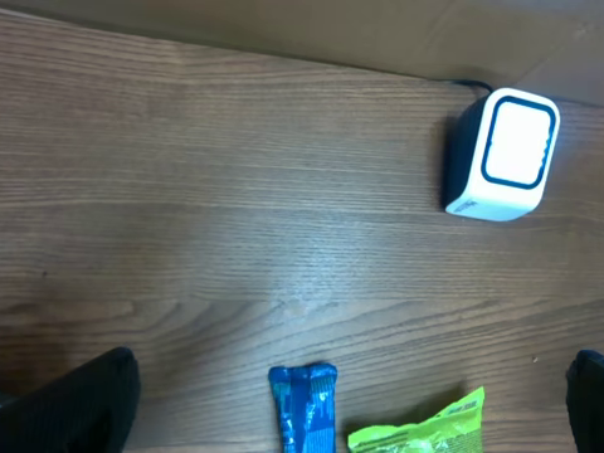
Is the green packet @ (448, 433) at a distance of less than 0.52 m from the tips of the gripper fingers? Answer: Yes.
gripper to the glossy blue packet @ (302, 384): go left or go right? Answer: In this image, the glossy blue packet @ (302, 384) sits on the gripper's left.
Robot, how far forward along the tool axis is the glossy blue packet @ (302, 384) from your fingertips? Roughly is fine. Answer: Along the gripper's pointing direction, the glossy blue packet @ (302, 384) lies ahead of the fingertips by 0.20 m.
Which vertical adjustment, up or down in the camera picture, aims the jaws straight at the glossy blue packet @ (302, 384)? Answer: For the jaws to point directly at the glossy blue packet @ (302, 384), the camera frame direction is down.
